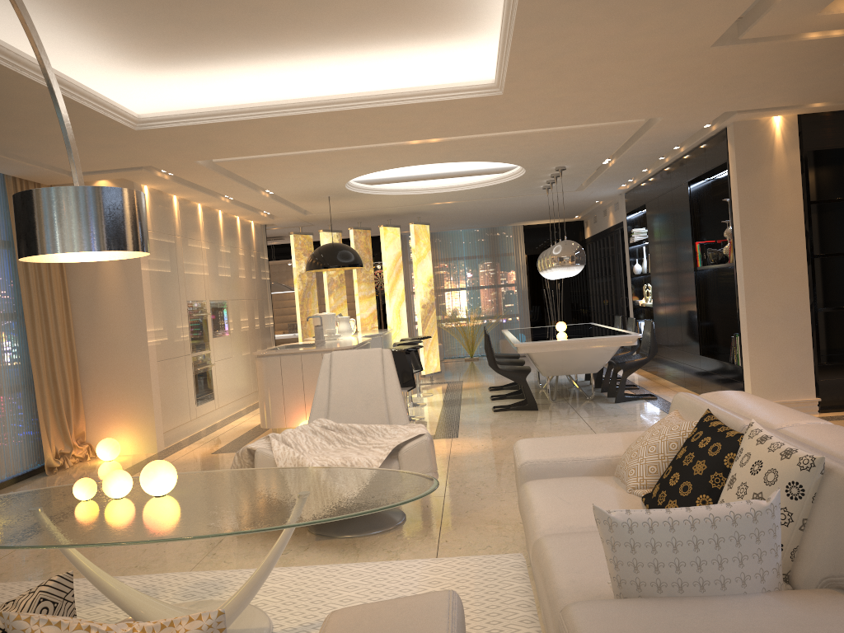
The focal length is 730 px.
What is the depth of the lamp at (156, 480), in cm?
295.6
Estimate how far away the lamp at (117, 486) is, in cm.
296.8
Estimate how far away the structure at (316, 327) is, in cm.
779.2
